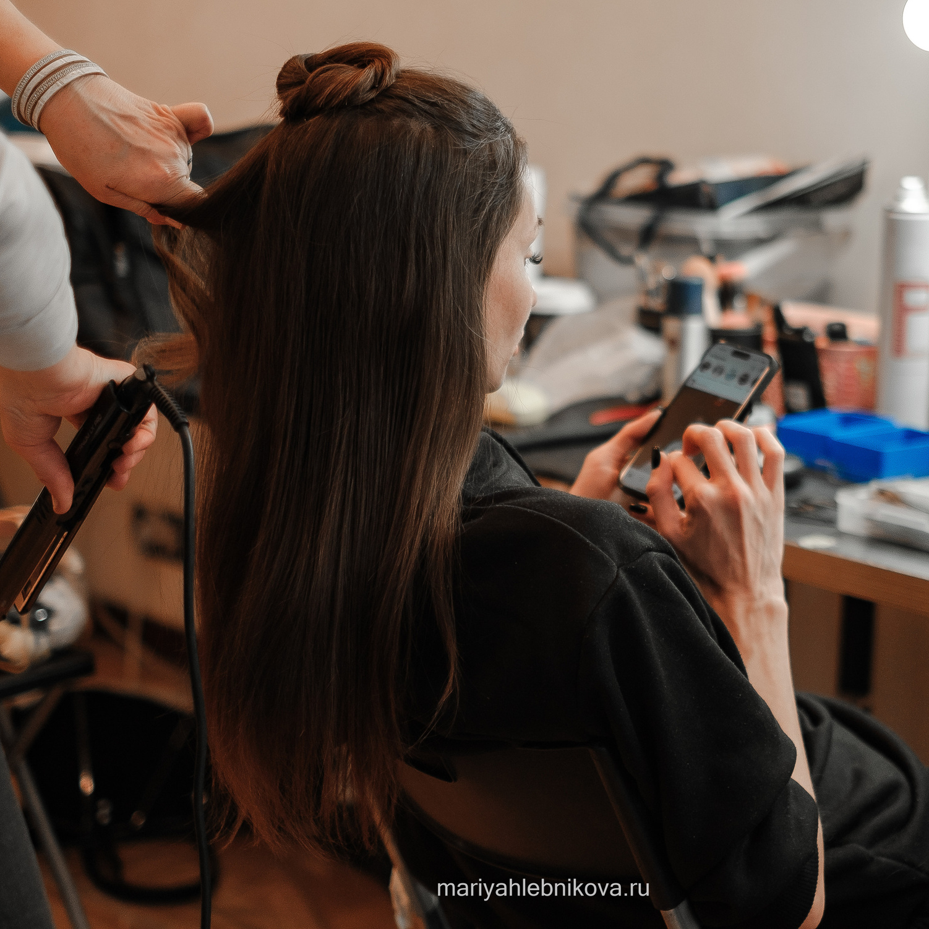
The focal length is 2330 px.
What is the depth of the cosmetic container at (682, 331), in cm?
239.0
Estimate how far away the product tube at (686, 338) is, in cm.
239.0
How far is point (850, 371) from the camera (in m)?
2.48
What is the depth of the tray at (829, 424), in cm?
231.0
